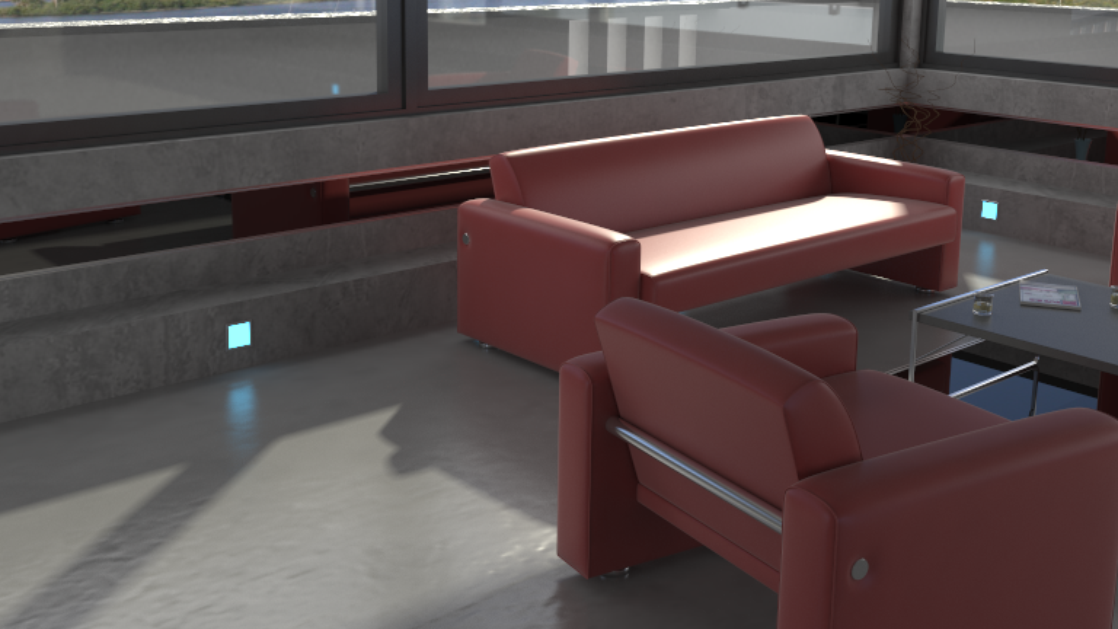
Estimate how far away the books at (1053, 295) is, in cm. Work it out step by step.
Opposite edges: (1019, 292), (1079, 298)
Actual size ≈ 24.9 cm
Size in the image = √((1079 − 1019)² + (298 − 292)²) = 60 px
Focal length ≈ 1290 px
Distance = focal length × actual size ÷ size in the image = 1290 × 24.9 ÷ 60 = 535.3 cm
